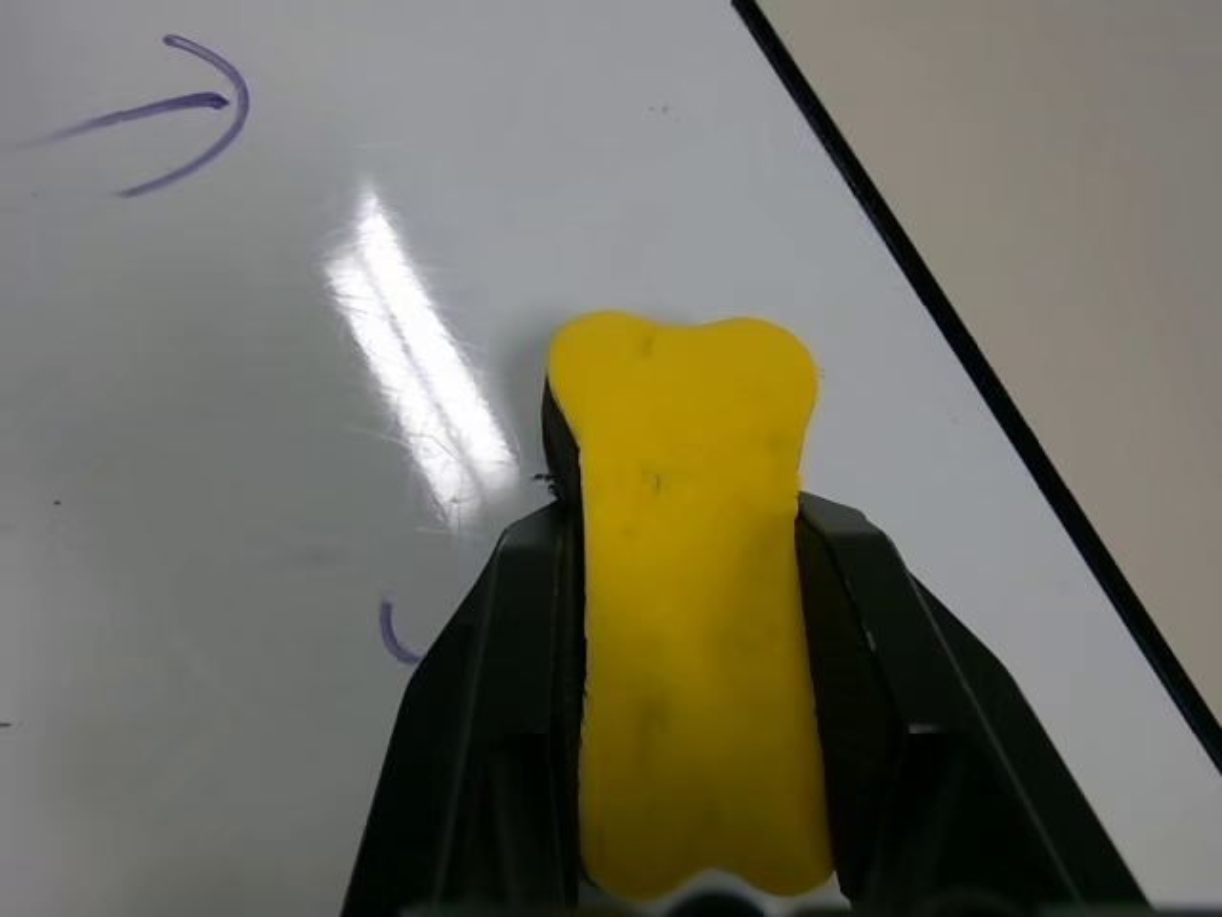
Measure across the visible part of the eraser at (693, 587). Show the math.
Real size ≈ 6.1 cm
Endpoints: (680, 325), (708, 870)
Size in pixels = sqrt((708 - 680)^2 + (870 - 325)^2) = 546 px
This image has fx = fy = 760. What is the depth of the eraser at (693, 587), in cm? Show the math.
Depth = focal length * real size / size in pixels = 760 * 6.1 / 546 = 8.5 cm
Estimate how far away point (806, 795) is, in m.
0.075
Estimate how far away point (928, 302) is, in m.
0.126
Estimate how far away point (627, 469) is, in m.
0.086
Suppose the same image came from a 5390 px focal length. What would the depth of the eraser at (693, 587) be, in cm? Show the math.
Depth = focal length * real size / size in pixels = 5390 * 6.1 / 546 = 60.2 cm
